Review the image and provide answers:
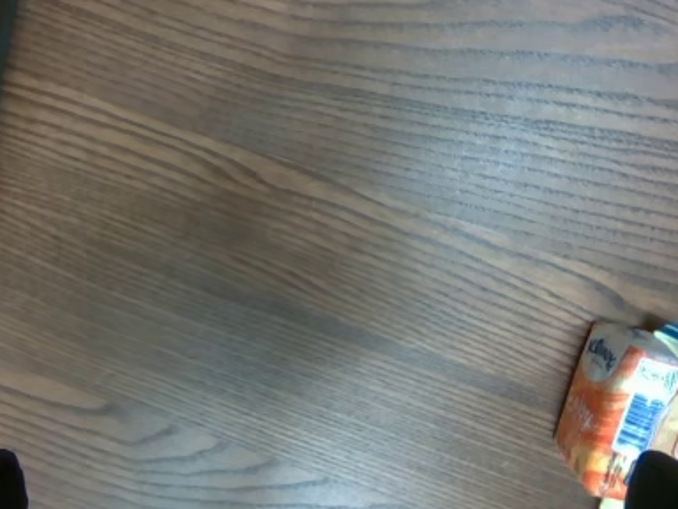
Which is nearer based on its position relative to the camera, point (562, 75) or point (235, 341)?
point (562, 75)

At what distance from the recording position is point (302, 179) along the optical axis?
303 mm

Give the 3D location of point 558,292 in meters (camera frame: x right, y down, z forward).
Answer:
(0.116, 0.020, 0.308)

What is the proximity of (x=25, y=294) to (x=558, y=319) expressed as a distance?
0.296 m

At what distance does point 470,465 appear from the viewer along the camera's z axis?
32.4 cm

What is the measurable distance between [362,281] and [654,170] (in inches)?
6.23

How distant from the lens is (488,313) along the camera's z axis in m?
0.311

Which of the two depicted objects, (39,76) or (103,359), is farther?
(103,359)

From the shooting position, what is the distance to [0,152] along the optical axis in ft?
1.002

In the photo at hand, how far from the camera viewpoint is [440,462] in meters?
0.324

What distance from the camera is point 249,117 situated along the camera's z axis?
0.981 feet

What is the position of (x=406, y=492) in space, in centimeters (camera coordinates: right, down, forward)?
(3.9, 13.8, 32.8)

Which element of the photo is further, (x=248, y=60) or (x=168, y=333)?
(x=168, y=333)

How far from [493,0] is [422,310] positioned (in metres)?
0.159

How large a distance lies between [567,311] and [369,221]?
0.381 feet

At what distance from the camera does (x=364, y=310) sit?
0.312m

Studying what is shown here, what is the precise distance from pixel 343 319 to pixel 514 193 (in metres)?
0.111

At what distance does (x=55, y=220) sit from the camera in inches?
12.20

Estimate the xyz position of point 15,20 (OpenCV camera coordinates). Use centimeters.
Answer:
(-16.9, -12.2, 29.5)

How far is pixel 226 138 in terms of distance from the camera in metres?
0.301

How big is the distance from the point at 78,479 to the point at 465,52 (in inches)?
12.82
